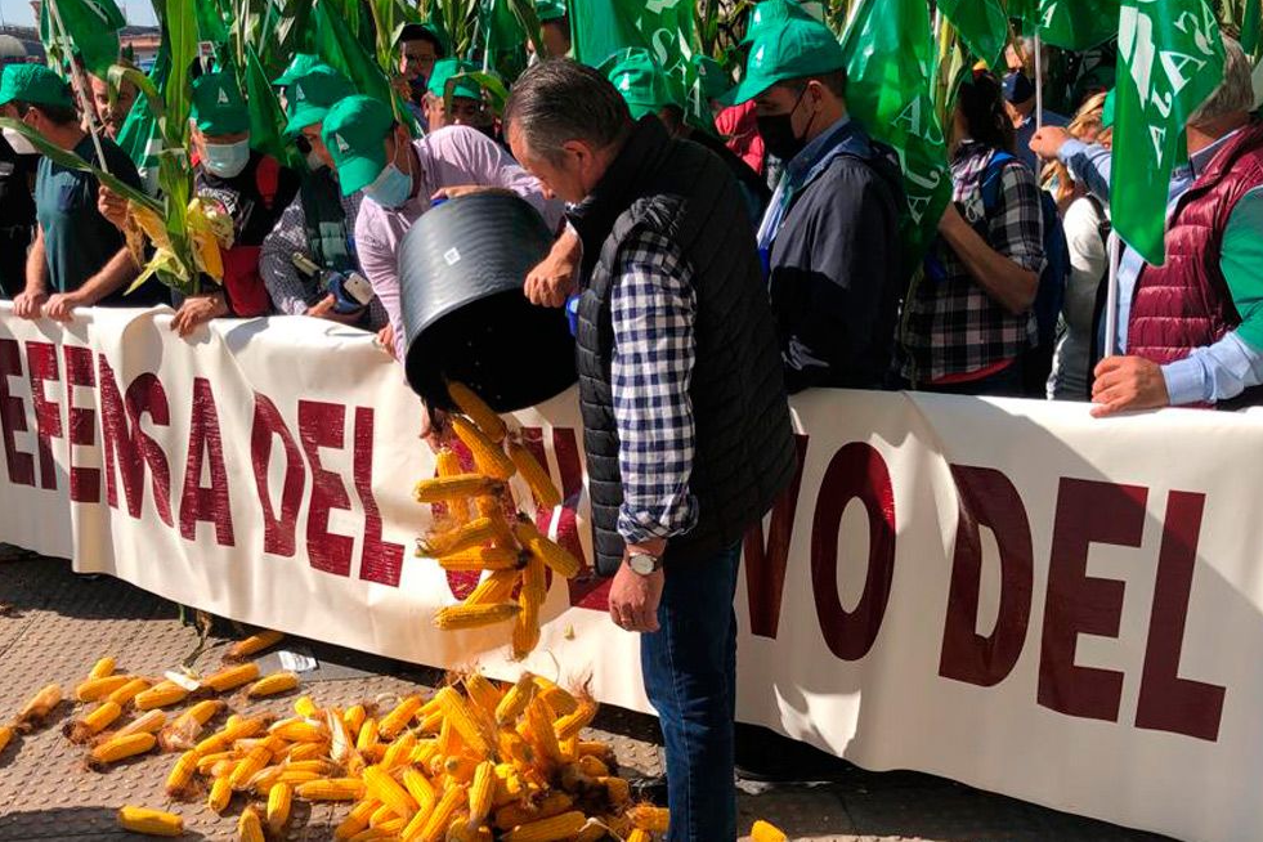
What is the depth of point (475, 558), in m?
3.02
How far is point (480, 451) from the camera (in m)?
3.13
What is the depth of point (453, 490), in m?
3.09
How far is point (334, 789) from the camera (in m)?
3.27
